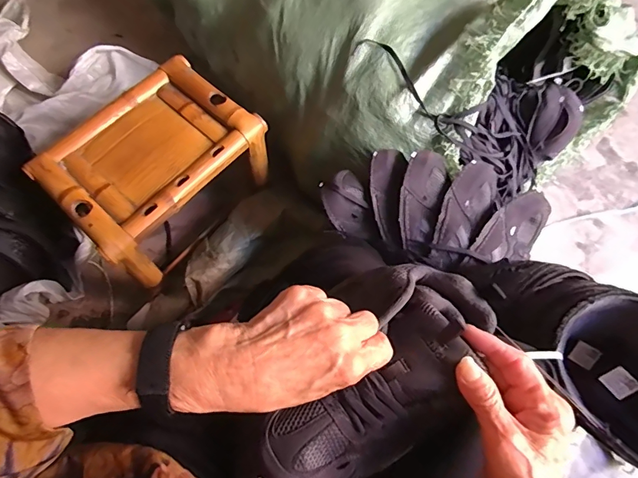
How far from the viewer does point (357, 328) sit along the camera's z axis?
29.3 cm

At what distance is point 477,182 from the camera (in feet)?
2.012

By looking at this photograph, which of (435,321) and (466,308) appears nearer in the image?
(435,321)

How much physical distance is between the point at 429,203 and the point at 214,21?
2.033 ft

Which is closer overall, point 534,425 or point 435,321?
point 534,425

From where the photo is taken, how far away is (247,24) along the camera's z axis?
81.9 centimetres

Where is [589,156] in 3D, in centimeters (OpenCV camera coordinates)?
(65.1, -20.1, 107.3)

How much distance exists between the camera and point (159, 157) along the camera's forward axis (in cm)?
72.3

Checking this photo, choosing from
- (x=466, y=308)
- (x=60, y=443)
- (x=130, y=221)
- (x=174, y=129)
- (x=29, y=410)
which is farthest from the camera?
(x=174, y=129)

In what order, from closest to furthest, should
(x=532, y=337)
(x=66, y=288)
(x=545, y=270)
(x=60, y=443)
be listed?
(x=60, y=443) → (x=532, y=337) → (x=545, y=270) → (x=66, y=288)

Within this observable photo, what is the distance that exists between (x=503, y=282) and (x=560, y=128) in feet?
1.120

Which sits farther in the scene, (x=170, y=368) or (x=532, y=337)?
(x=532, y=337)

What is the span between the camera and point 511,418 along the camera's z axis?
310 millimetres

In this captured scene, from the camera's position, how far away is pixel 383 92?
2.221 feet

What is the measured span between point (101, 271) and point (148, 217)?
30.2 centimetres

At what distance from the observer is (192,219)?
95.3cm

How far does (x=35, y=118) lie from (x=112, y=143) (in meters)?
0.394

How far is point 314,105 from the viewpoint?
0.754 m

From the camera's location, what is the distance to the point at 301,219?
0.867 metres

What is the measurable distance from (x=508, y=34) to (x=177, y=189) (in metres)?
0.568

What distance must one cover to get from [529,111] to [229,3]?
61.4cm

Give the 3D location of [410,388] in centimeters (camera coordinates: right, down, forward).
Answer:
(7.1, 11.8, 33.9)

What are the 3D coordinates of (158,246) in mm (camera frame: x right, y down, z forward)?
(-374, 18, 943)
